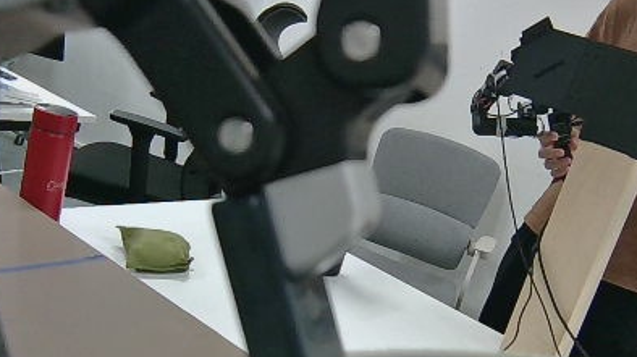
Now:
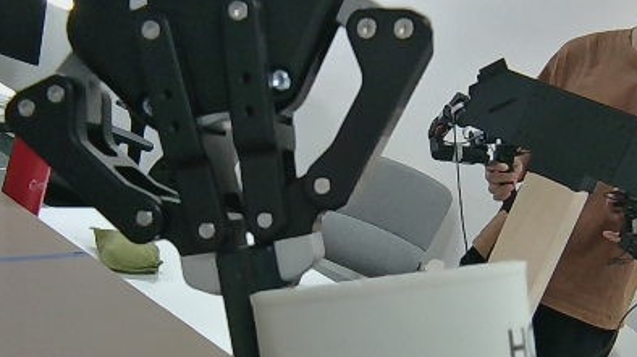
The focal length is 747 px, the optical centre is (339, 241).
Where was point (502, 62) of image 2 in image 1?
[546, 21]
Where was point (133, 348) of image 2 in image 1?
out of view
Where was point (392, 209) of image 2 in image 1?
[437, 187]
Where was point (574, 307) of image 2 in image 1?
out of view
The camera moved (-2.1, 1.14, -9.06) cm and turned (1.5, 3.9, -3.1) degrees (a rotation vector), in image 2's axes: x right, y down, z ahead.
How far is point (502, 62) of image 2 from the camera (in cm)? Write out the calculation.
Match in image 1: (546, 21)
Lens distortion: small
With the camera's turn undone = (546, 21) rotated by (-1.5, -3.9, 3.1) degrees = (502, 55)
Disparity in y = 55 − 62 = -7 px, too small to triangulate
Depth ≈ 135.0 cm
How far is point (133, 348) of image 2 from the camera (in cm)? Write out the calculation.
Match in image 1: out of view, so can't triangulate
Depth ≈ 84.7 cm
